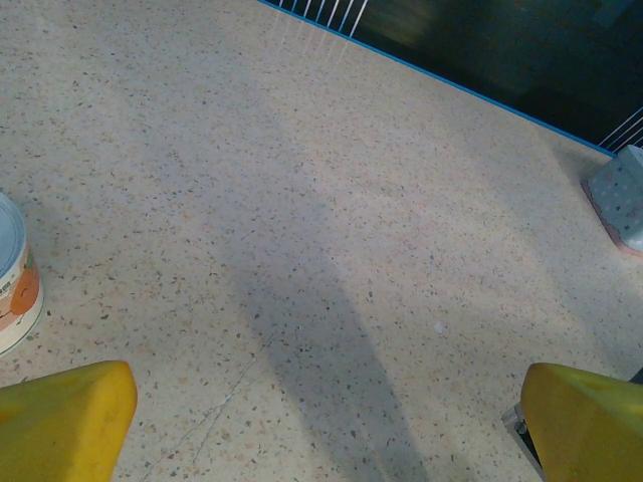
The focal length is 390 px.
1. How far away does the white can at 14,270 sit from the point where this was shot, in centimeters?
17.4cm.
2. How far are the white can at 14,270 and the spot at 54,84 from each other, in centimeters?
21.2cm.
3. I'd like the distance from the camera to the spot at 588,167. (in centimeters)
61.3cm.
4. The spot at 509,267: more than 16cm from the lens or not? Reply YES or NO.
YES.
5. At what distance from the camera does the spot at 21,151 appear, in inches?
10.6in.
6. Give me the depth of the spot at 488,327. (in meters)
0.338m.
